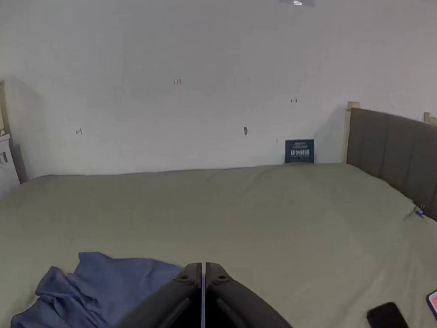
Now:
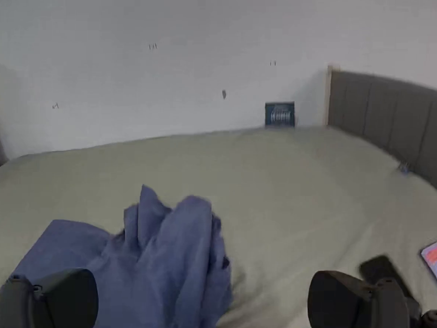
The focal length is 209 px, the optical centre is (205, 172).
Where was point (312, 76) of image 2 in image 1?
[332, 113]
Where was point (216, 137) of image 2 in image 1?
[236, 174]
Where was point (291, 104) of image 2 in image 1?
[311, 141]
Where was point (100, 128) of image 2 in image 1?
[123, 156]
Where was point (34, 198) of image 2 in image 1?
[56, 224]
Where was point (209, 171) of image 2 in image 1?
[229, 212]
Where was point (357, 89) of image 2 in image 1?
[375, 128]
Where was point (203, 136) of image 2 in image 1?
[223, 172]
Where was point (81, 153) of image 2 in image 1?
[103, 180]
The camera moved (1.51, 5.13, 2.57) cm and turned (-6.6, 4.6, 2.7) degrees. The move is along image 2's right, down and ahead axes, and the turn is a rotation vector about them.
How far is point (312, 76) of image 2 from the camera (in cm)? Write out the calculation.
Match in image 1: (332, 113)
Lens distortion: too large to triangulate
Estimated depth ≈ 97.6 cm
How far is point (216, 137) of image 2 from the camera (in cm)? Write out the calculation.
Match in image 1: (236, 174)
Lens distortion: small
Corrected for the turn = (236, 174) rotated by (6.6, -4.6, -2.7) degrees = (219, 149)
Shift in y = 149 - 137 = 12 px
Pixels from centre = 149 - 172 = -23 px
Depth = (focal length * move down - pixels from centre * move ahead) / shift = (209 * 5.13 - (-23) * 2.57) / 12 = (1072.17 - (-59.11)) / 12 = 1131.28 / 12 = 94.3 cm
